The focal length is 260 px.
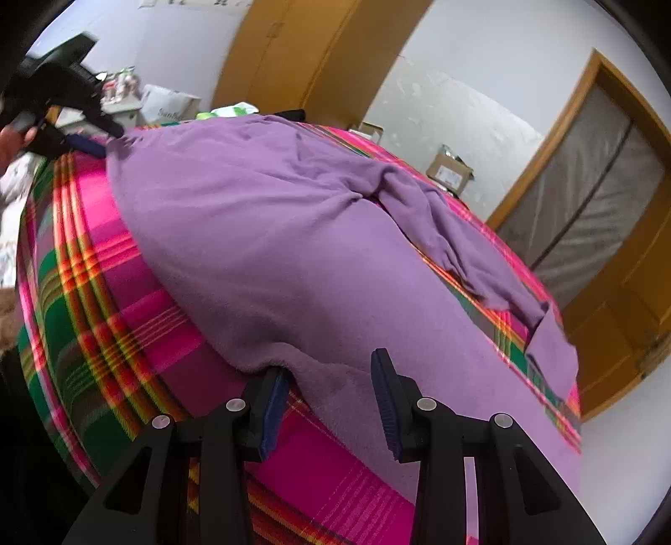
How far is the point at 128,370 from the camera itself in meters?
0.089

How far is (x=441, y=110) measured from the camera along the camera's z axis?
1081 millimetres

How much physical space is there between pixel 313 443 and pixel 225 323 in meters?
0.073

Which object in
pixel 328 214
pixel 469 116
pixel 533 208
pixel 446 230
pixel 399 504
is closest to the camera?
pixel 399 504

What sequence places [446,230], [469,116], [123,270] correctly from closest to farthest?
[123,270] → [446,230] → [469,116]

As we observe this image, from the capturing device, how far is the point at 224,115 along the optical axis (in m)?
0.571

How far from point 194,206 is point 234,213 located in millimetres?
32

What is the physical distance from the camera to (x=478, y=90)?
0.905 m

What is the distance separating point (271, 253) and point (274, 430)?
115mm

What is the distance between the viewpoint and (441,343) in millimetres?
176

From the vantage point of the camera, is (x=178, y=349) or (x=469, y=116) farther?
(x=469, y=116)

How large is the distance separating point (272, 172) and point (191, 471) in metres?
0.260

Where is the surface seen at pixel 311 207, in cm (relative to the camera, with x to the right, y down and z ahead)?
(-2.0, -7.1, 22.1)

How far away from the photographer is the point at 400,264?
0.216 meters

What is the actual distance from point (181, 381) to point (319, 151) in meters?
0.317

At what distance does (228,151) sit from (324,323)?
225mm

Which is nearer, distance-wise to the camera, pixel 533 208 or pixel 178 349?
pixel 178 349

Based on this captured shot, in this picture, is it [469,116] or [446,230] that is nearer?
[446,230]

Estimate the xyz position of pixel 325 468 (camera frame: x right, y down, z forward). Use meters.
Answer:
(-0.004, 0.084, 0.100)

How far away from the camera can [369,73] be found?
1.035m

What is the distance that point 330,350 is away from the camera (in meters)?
0.140

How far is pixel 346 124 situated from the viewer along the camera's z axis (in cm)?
128.9

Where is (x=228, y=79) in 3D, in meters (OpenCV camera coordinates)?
(-0.645, -1.267, 1.087)
